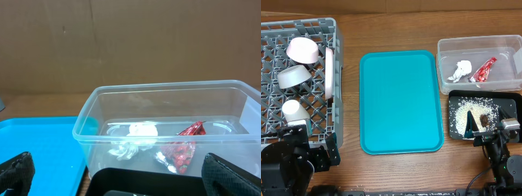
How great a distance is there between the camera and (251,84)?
597 millimetres

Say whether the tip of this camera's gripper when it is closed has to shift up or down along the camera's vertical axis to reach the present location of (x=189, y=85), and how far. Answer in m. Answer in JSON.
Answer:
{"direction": "up", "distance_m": 0.061}

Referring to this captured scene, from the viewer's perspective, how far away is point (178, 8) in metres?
0.509

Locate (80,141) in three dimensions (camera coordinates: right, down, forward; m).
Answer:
(-0.072, 0.063, 0.250)

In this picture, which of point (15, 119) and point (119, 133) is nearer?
point (119, 133)

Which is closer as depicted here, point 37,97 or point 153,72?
point 153,72

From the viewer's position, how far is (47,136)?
419 mm

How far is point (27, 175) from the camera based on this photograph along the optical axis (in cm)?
8.5

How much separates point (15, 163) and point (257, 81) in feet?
2.275

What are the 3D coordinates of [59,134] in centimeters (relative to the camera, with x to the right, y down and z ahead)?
(-17.3, 9.0, 42.0)

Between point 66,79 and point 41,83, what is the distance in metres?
0.109

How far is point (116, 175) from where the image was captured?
0.894 ft

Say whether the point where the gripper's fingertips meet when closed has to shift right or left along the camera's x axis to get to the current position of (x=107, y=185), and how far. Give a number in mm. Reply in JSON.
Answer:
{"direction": "left", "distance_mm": 29}

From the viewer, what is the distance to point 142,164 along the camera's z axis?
0.265m

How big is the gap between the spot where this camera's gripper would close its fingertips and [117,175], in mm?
197

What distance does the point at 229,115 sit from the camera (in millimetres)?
414

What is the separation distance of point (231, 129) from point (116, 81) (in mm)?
376

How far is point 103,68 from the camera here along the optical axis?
60.6cm

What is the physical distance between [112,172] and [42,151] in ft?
0.626

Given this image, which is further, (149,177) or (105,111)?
(105,111)

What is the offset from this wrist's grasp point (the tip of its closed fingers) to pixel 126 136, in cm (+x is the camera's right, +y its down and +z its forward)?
(0.2, 1.9, 14.8)

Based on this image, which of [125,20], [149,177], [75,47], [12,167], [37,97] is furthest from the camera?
[37,97]

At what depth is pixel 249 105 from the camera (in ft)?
1.149

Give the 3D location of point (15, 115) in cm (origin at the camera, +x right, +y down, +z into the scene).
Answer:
(-36.4, 5.5, 53.2)

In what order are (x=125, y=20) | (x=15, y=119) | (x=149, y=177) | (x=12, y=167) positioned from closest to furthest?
(x=12, y=167)
(x=149, y=177)
(x=15, y=119)
(x=125, y=20)

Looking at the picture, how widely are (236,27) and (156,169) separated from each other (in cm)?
47.8

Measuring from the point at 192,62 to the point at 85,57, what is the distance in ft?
1.153
